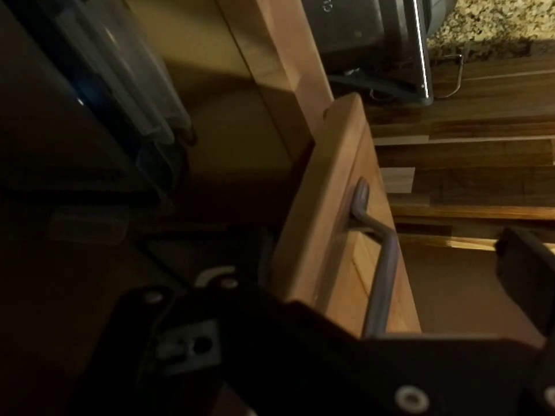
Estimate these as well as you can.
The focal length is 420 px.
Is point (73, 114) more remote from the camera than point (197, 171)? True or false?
false

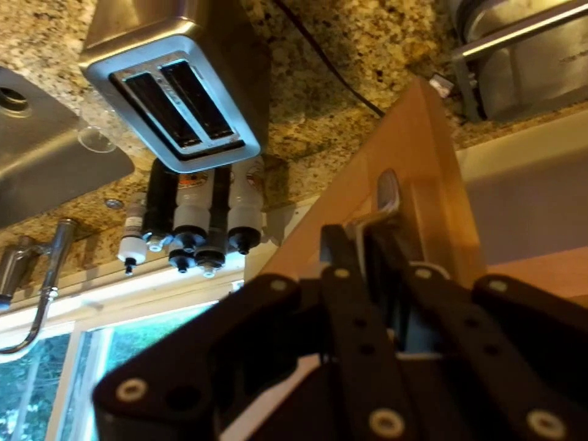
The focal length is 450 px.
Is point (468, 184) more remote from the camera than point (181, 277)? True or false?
false

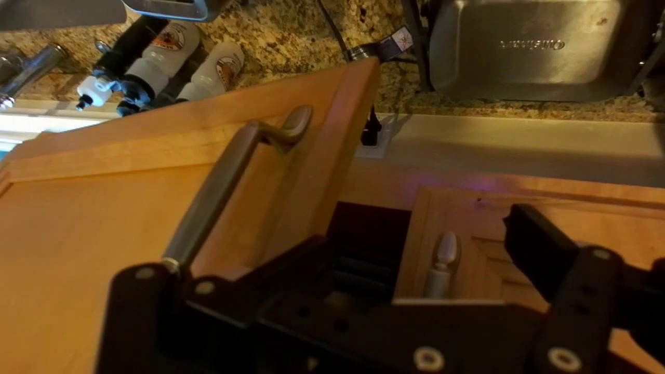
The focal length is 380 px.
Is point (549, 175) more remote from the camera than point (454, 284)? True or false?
true

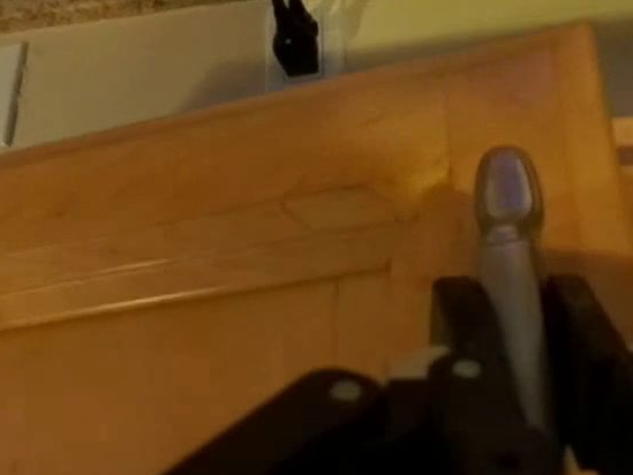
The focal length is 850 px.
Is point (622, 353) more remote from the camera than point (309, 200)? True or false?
false

